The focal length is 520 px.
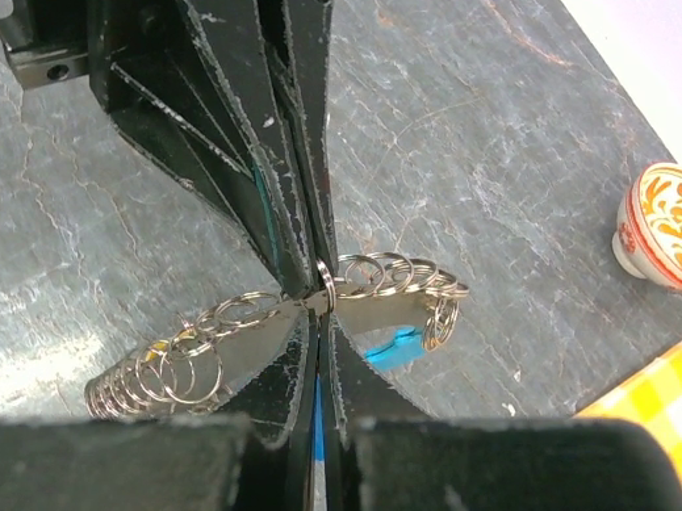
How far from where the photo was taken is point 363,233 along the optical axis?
0.36 metres

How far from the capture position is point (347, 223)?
0.36 m

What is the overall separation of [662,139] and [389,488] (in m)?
0.64

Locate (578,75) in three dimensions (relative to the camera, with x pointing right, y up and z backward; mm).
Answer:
(251, 190, -545)

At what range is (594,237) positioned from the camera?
1.474 feet

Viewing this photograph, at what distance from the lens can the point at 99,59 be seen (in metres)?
0.13

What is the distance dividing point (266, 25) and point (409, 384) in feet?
0.85

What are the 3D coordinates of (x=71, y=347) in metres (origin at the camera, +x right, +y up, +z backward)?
(-0.143, -0.049, -0.268)

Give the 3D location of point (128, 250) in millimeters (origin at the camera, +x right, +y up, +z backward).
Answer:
(-126, 3, -300)

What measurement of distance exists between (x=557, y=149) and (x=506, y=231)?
125 millimetres

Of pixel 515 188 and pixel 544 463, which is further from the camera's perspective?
pixel 515 188

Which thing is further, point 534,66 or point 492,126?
point 534,66

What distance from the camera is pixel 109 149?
32.2cm

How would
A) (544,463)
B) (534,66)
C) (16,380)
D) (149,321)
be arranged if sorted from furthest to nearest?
(534,66) → (149,321) → (16,380) → (544,463)

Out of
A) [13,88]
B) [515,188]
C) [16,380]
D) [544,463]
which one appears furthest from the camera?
[515,188]

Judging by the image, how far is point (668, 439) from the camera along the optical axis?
37.6 cm

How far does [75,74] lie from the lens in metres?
0.14

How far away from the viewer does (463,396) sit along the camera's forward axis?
340mm

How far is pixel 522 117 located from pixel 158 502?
507mm

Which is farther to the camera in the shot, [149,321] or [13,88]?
[13,88]

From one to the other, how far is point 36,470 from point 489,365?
352mm

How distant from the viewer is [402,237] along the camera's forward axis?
37.6 centimetres

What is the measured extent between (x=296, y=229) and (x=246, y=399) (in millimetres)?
57
